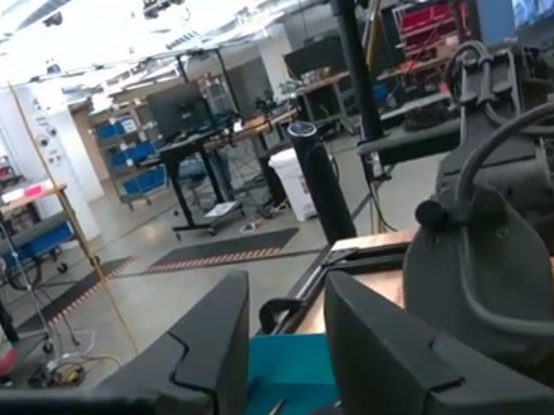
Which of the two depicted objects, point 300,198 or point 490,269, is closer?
point 490,269

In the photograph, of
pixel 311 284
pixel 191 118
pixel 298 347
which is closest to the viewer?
pixel 298 347

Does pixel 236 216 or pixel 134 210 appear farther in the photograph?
pixel 134 210

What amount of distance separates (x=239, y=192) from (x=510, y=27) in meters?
4.301

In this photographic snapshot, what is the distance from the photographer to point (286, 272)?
10.392 feet

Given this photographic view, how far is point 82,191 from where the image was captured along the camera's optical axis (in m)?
5.667

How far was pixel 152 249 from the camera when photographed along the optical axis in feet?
15.869

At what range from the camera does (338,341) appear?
94 millimetres

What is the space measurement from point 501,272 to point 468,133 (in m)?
0.181

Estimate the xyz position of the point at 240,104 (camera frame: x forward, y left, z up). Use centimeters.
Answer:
(574.1, 44.6, 122.4)

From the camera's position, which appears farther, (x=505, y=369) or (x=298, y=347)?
(x=298, y=347)

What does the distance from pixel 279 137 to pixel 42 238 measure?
102.36 inches

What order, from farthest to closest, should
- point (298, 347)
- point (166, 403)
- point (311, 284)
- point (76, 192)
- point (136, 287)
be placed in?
point (76, 192)
point (136, 287)
point (311, 284)
point (298, 347)
point (166, 403)

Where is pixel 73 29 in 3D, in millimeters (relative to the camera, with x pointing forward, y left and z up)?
(5415, 2363, 2073)

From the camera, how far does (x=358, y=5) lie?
1167mm

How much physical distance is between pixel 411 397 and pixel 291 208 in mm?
4452

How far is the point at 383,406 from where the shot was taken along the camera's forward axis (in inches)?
2.94

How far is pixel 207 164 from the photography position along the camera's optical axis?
15.745 feet

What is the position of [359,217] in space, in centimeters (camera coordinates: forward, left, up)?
(352.3, -58.6, -7.6)

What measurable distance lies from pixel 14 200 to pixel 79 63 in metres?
2.141

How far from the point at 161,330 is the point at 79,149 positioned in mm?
3519

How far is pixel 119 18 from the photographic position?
18.388 ft

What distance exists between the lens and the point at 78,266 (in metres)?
4.927
